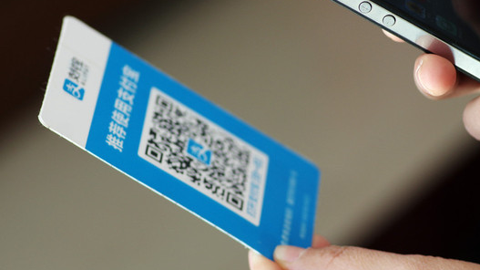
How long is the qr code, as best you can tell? I'd say 0.04 meters.
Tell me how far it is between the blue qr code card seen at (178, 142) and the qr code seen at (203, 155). roughly 0.01 meters
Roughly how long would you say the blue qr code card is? Looks like 0.09 meters.
